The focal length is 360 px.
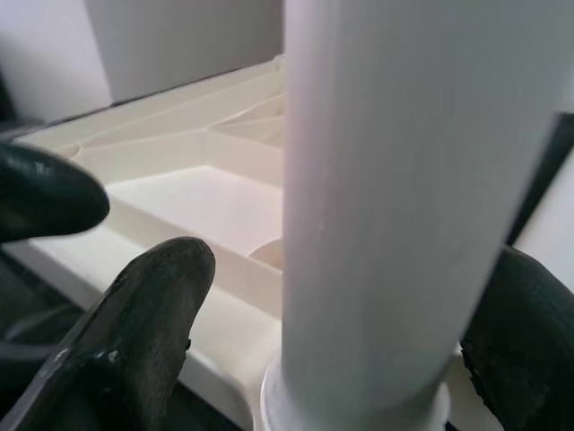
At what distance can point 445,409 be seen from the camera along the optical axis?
85 millimetres

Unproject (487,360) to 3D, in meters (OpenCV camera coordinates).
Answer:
(0.037, 0.028, 0.068)

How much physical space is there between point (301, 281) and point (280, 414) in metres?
0.039

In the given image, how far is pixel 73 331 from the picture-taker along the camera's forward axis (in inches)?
2.39

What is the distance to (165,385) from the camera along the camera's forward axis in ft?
0.220

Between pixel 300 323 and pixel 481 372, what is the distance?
0.036 metres

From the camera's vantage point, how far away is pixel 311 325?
0.064 meters

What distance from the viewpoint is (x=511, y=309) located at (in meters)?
0.067

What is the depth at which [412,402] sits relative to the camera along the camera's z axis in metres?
0.072

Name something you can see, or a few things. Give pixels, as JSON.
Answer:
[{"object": "table leg", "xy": [377, 198]}]

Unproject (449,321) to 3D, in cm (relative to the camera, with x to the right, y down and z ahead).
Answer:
(2.8, 1.9, 6.2)

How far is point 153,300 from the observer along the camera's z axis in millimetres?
67

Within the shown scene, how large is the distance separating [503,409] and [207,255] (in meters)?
0.071

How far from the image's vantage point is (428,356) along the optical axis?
6.5 centimetres
